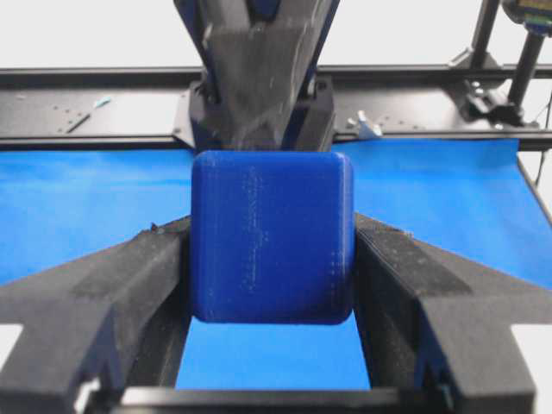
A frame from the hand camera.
Estimate depth: the blue block at [272, 237]. Tell me briefly. Answer: Approximately 0.138 meters.
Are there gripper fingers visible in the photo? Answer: Yes, dark gripper fingers are visible on both sides near the bottom.
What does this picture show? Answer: A blue block sits between a robot gripper's dark fingers, with a dark mechanical part behind it, a bright blue surface below and a metal frame in the background.
Tell me which of the spot at pixel [36, 266] and the spot at pixel [436, 57] is more distant from the lens. Tell me briefly. Answer: The spot at pixel [436, 57] lies farther out.
